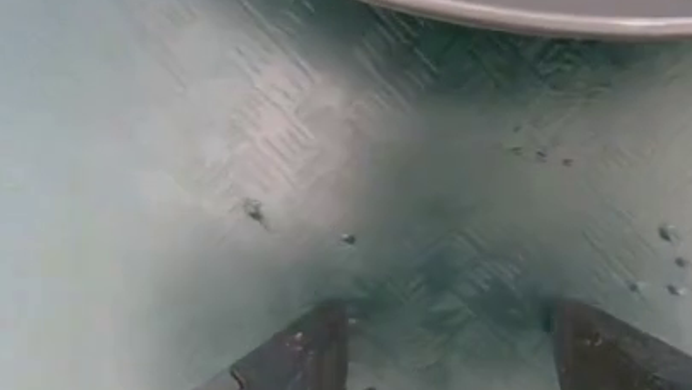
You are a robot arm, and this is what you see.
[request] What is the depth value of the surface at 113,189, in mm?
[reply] 116
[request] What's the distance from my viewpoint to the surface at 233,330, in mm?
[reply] 113
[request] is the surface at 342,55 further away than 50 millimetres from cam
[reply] Yes.
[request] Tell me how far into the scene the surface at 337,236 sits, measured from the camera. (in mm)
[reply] 111
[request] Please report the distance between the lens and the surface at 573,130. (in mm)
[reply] 107
